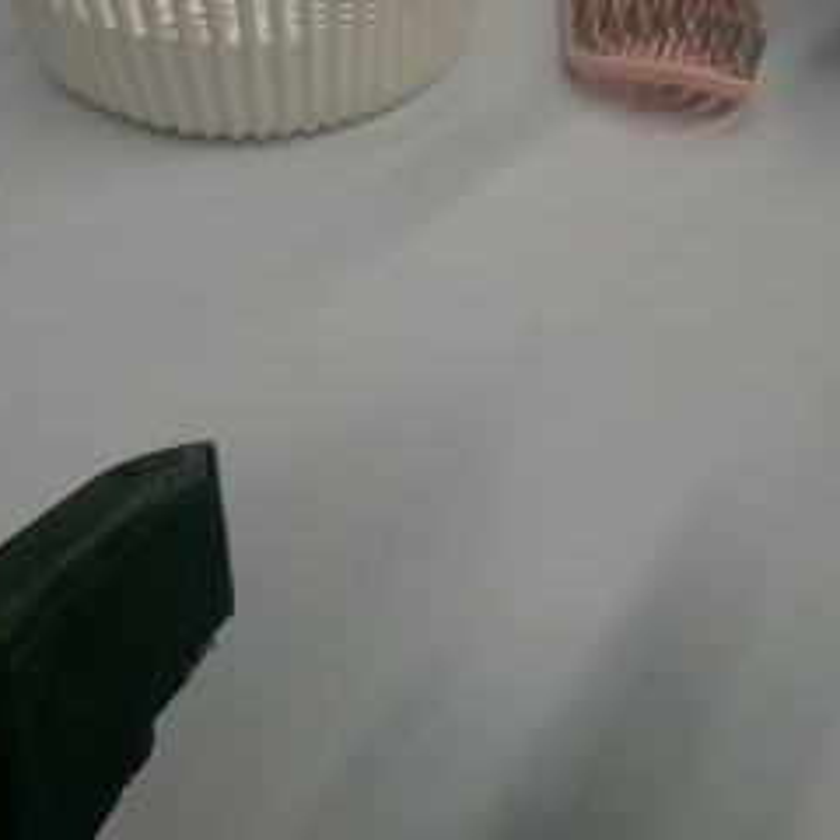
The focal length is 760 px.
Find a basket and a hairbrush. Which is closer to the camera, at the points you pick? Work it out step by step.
Basket: pixel (246, 64), depth ≈ 20.4 cm
Hairbrush: pixel (670, 50), depth ≈ 27.7 cm
Compare the depths: 20.4 < 27.7
Closer to the camera: basket
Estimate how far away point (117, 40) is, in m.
0.198
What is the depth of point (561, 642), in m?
0.148
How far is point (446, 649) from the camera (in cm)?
14.4
